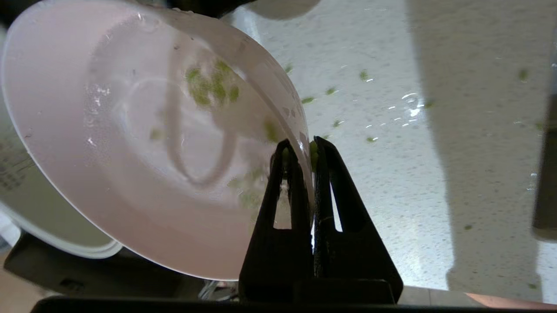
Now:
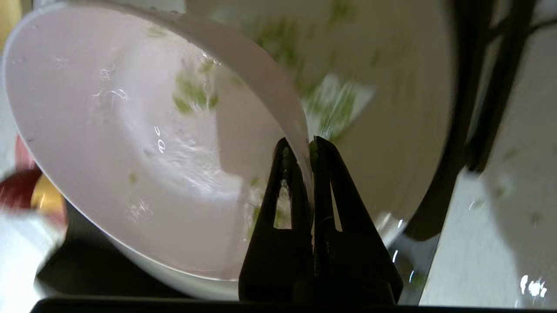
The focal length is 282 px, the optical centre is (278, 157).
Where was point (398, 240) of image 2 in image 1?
hidden
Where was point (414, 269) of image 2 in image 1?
hidden
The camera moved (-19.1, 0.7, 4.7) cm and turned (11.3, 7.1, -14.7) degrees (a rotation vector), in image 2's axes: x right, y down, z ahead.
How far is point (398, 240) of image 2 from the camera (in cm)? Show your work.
In image 1: hidden, so can't triangulate
Estimated depth: about 31.2 cm
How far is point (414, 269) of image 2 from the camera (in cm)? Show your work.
In image 1: hidden, so can't triangulate
Estimated depth: about 31.3 cm
